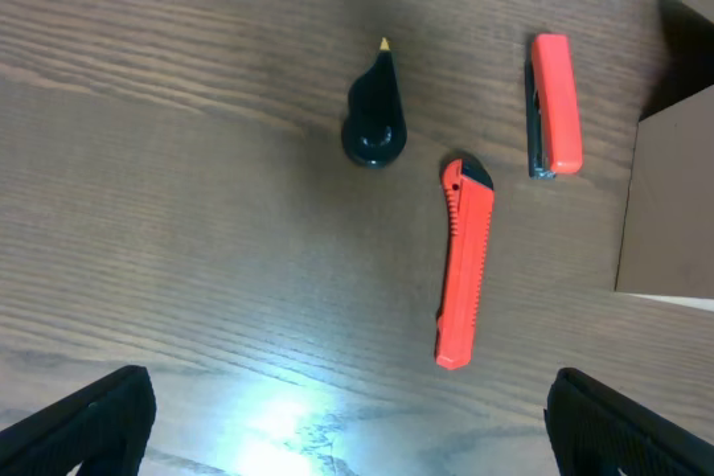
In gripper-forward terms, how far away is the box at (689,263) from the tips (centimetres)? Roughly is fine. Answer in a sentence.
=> The remaining forward travel before the fingers are even with the box at (689,263) is 16 cm.
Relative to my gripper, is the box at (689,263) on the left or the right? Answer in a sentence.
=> Compared with the jaws, the box at (689,263) is off to the right.
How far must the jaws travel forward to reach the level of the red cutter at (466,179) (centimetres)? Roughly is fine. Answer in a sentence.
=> In the pointing direction, the distance still to close between the jaws and the red cutter at (466,179) is 22 cm.
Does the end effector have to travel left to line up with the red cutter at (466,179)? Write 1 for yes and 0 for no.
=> 0
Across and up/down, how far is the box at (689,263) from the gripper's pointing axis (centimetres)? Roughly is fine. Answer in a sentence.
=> Aligning the claw with the box at (689,263) in the gripper's own frame takes 21 cm to the right and 6 cm down.
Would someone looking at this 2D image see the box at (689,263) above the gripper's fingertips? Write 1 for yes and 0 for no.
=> 1.
